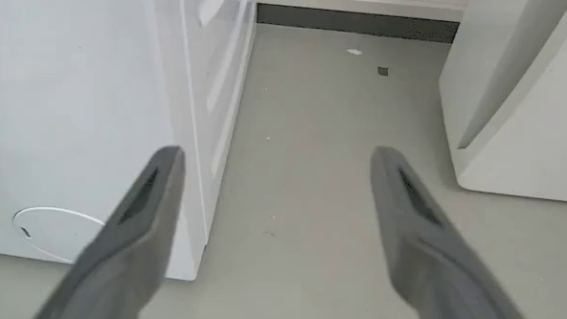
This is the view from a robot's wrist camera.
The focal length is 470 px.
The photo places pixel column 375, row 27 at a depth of 834 millimeters.
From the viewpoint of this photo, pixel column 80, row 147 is 337 millimeters away.
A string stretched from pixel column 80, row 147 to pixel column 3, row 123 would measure 55 millimeters.
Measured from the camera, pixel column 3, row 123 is 324 millimeters away.
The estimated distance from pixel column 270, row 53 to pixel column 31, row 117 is 528 millimeters.
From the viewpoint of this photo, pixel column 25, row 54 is 274 millimeters away.
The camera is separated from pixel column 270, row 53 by 799 millimeters.
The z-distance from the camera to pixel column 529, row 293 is 544 millimeters.
